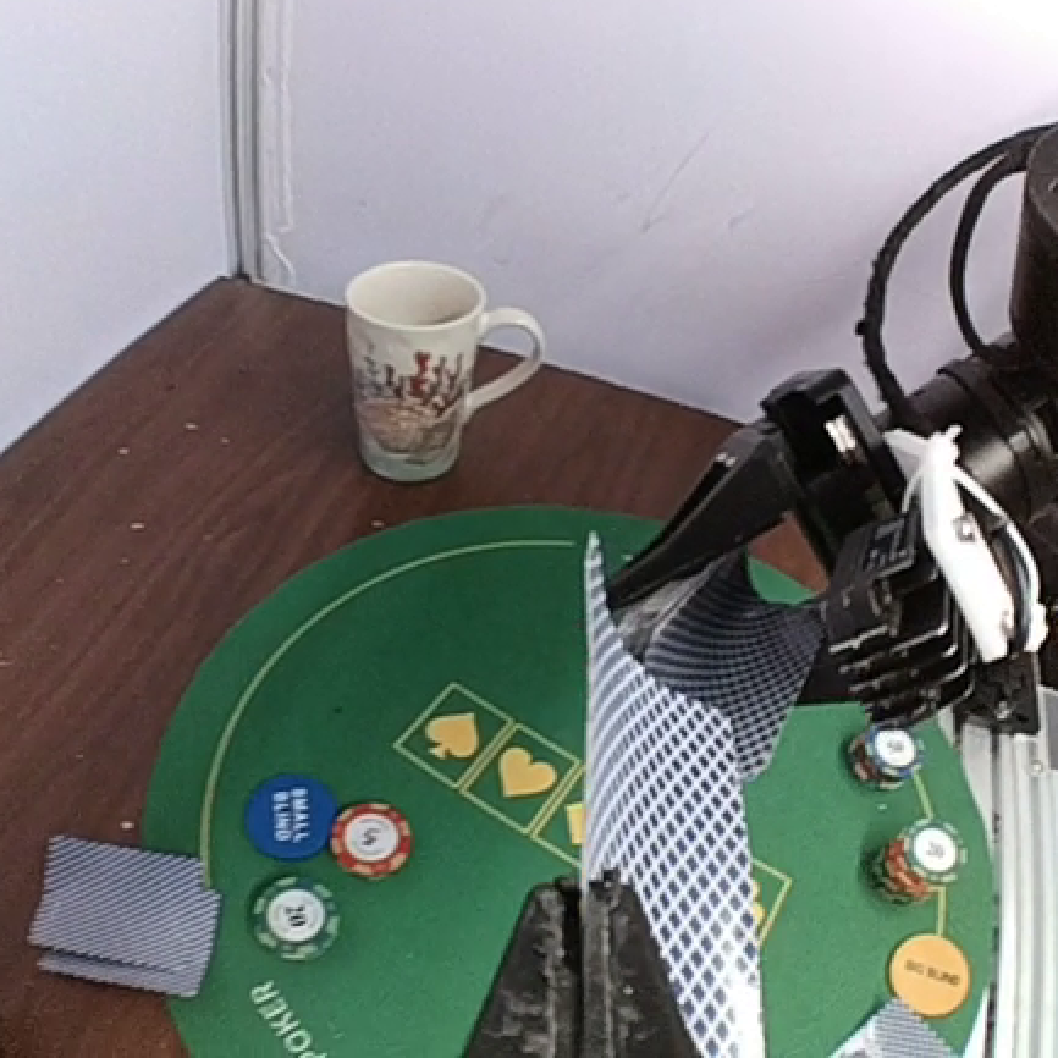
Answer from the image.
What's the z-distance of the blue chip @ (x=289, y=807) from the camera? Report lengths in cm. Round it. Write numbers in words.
thirty-nine centimetres
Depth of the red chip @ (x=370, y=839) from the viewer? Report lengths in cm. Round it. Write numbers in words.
thirty-eight centimetres
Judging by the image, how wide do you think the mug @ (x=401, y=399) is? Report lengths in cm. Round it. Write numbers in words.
thirteen centimetres
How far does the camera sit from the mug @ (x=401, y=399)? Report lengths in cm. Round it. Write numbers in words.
fifty-three centimetres
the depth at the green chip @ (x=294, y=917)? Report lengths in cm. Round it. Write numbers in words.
thirty-four centimetres
